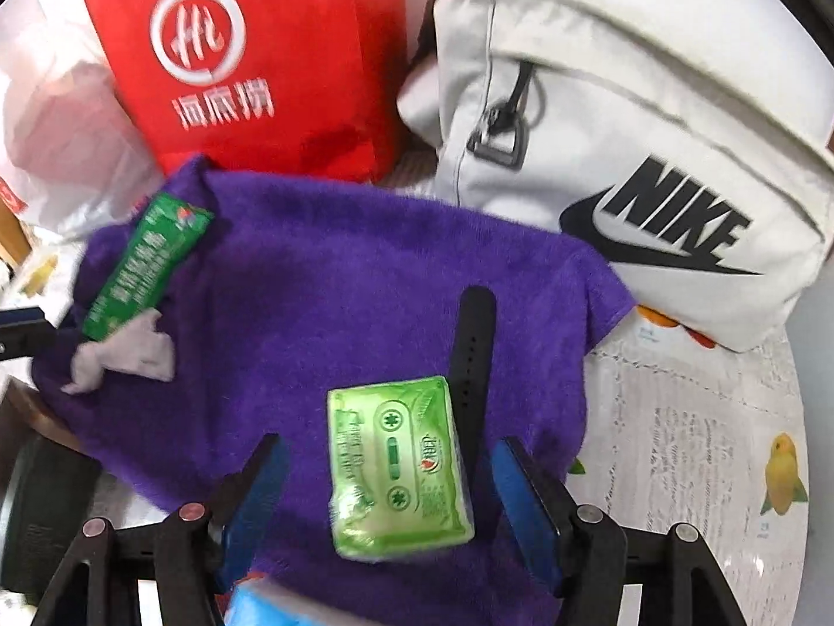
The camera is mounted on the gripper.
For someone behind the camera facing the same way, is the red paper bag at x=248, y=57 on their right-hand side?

no

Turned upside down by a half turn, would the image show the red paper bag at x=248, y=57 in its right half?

yes

